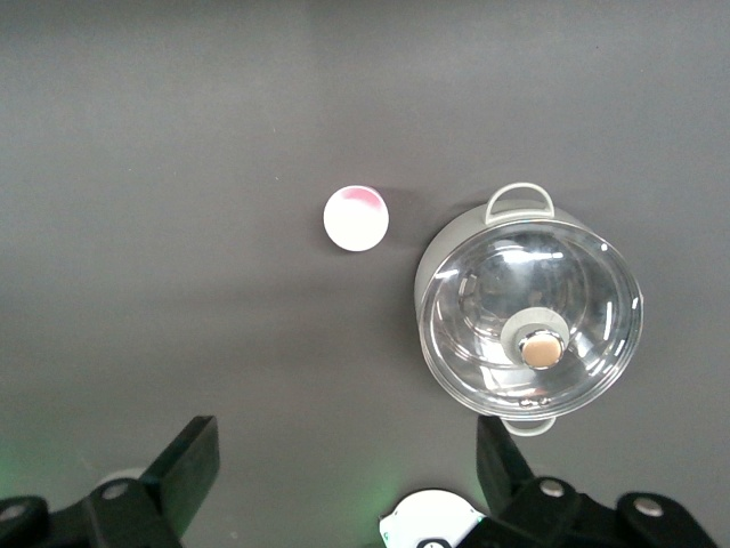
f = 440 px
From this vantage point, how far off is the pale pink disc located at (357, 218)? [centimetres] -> 53.0cm
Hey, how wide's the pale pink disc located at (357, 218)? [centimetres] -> 7.9cm
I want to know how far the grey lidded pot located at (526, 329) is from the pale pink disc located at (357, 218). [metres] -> 0.229m
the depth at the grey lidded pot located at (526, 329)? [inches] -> 17.2in
